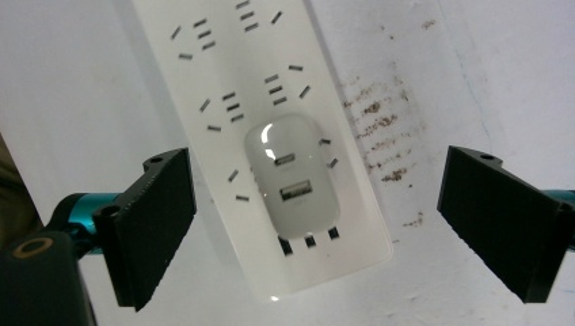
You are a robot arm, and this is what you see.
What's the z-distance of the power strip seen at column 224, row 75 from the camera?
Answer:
16.0 centimeters
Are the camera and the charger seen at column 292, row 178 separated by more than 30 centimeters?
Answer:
nope
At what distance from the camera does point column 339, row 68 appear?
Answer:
18.4 centimeters
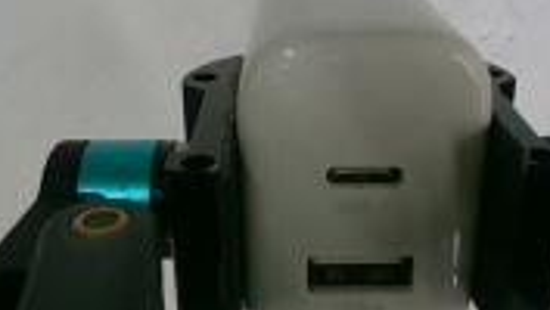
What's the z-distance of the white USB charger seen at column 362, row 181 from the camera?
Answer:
9.0 centimeters
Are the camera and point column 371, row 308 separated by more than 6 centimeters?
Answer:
yep
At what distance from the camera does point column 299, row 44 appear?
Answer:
8.5 centimeters
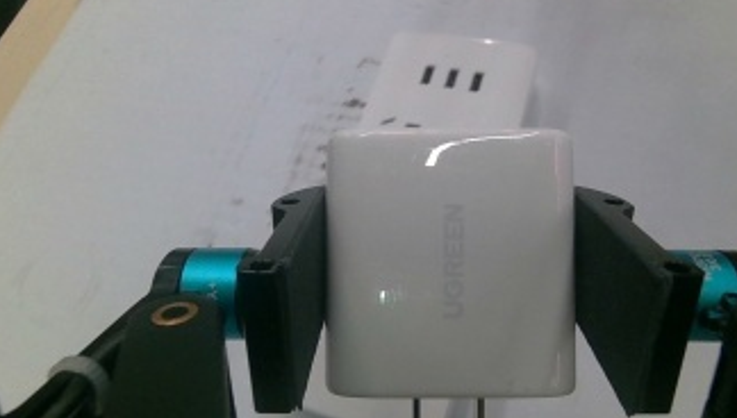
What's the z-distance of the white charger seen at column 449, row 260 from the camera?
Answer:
8.2 centimeters
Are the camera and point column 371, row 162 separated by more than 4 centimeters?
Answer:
yep
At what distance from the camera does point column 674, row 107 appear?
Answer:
26.5 centimeters
